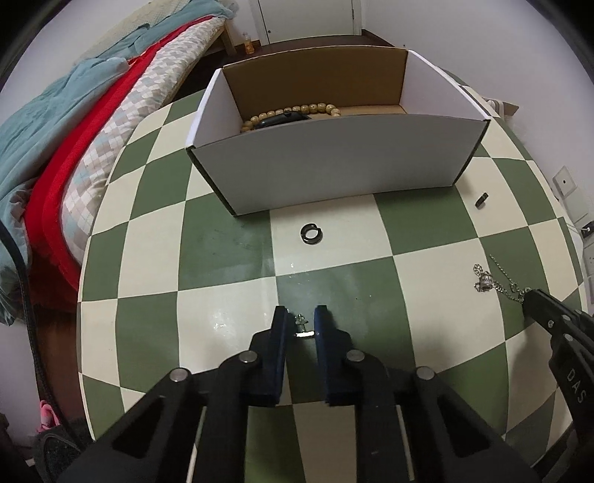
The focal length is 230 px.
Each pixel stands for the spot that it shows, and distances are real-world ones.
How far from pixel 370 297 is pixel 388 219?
0.184ft

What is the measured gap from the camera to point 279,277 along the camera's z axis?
144mm

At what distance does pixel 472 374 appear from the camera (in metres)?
0.101

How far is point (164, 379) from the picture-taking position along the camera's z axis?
62 millimetres

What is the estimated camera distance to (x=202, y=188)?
0.601 feet

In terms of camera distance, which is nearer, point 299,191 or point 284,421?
point 284,421

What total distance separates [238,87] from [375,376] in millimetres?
235

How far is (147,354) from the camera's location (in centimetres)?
13.4

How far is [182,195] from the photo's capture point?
184 millimetres

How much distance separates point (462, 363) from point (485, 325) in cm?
3.1

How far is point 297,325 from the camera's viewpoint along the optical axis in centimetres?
13.2

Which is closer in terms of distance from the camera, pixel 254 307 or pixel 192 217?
pixel 254 307

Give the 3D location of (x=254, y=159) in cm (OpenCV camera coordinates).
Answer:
(-2.4, -5.1, 11.5)

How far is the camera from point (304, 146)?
11.1 cm

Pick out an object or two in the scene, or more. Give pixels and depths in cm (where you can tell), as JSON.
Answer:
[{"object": "small dark clip", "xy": [482, 200], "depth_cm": 13.6}, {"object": "wooden bead string", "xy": [304, 109]}, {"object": "green-and-cream checkered table", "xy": [222, 237], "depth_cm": 16.1}, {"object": "white cardboard box", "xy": [333, 159], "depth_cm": 12.2}]

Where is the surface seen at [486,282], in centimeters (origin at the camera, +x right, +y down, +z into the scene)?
(13.3, 2.1, 12.1)

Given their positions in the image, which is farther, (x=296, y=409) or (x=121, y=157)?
(x=121, y=157)

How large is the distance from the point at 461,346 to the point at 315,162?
0.147 metres
